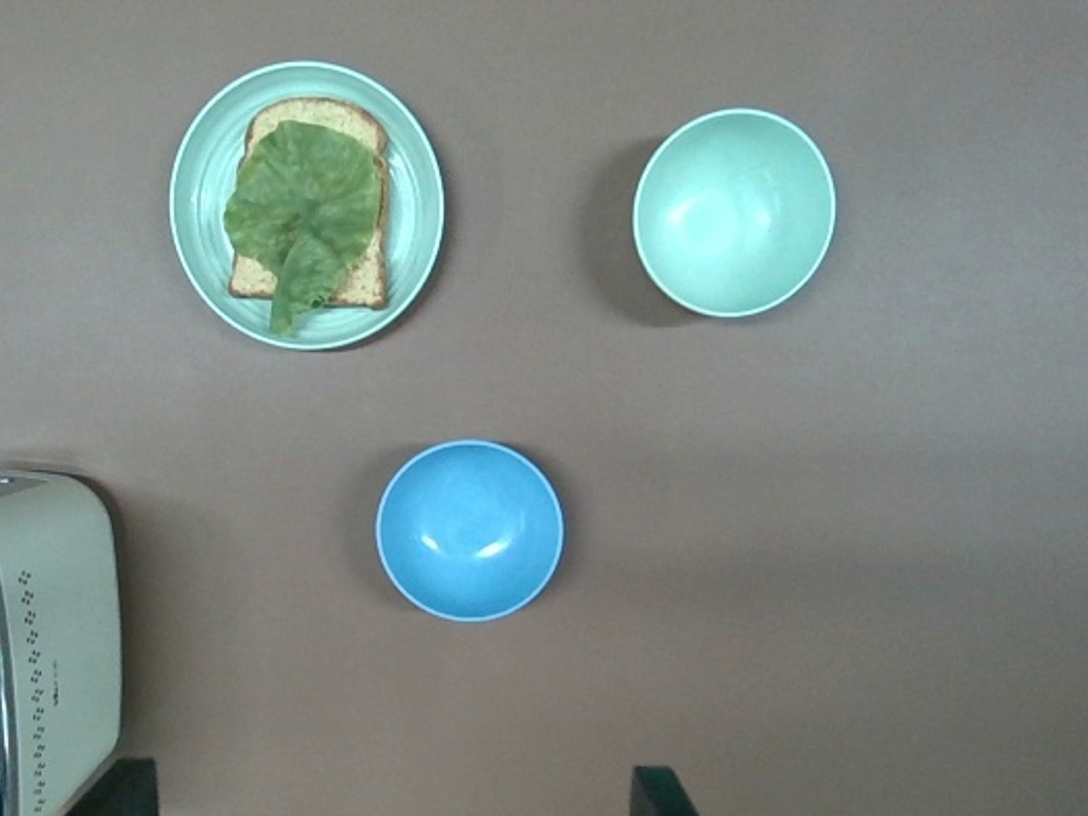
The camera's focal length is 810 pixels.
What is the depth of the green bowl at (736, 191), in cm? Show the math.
Real size ≈ 13.7 cm
Edge pixels: (733, 108), (733, 315)
Size in the image = 315 − 108 = 207 px
Distance from the camera = focal length × real size / size in the image = 810 × 13.7 / 207 = 53.6 cm
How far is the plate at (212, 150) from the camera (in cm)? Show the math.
Real size ≈ 20.0 cm
Edge pixels: (307, 63), (307, 348)
Size in the image = 348 − 63 = 285 px
Distance from the camera = focal length × real size / size in the image = 810 × 20.0 / 285 = 56.8 cm
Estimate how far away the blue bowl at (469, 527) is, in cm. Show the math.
Real size ≈ 14.1 cm
Edge pixels: (376, 530), (562, 530)
Size in the image = 562 − 376 = 186 px
Distance from the camera = focal length × real size / size in the image = 810 × 14.1 / 186 = 61.4 cm
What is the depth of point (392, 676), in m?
0.67
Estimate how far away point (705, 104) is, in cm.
57.9
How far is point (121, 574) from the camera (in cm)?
65.8
